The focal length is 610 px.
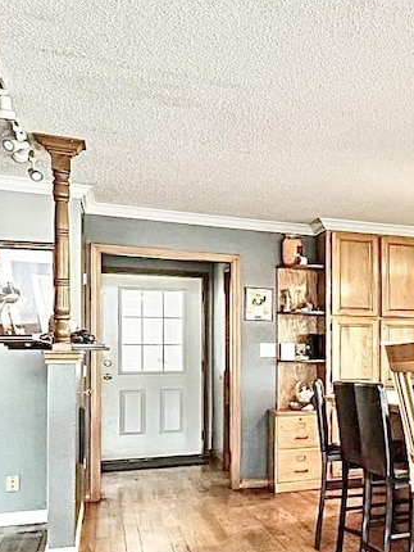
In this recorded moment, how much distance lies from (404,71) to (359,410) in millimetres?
1562

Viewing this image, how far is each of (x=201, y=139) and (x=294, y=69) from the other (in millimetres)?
1002

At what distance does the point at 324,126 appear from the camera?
130 inches

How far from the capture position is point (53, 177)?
3.99 meters

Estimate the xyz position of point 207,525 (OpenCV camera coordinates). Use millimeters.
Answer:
(-4, 1746, 4151)

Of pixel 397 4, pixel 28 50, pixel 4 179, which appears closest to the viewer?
pixel 397 4

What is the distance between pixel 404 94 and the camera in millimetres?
2827

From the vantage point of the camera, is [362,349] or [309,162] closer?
[309,162]

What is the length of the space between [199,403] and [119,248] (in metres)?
2.40

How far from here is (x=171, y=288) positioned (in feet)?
22.5

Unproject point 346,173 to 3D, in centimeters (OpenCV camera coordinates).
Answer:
(95, -68, 414)

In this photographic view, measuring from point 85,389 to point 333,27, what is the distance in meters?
3.34

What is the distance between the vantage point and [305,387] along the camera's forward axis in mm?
5642

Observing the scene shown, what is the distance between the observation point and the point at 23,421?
14.3 feet

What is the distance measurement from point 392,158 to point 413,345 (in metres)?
2.07

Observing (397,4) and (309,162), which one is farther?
(309,162)

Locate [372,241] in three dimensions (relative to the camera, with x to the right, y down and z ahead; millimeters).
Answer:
(1543, -313, 5638)

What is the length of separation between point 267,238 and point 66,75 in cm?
315

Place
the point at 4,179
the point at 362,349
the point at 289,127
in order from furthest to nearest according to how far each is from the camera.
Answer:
the point at 362,349 > the point at 4,179 > the point at 289,127

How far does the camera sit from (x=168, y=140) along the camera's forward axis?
363cm

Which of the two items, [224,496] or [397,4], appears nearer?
[397,4]

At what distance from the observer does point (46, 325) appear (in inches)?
176

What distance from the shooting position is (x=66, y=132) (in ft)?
11.8
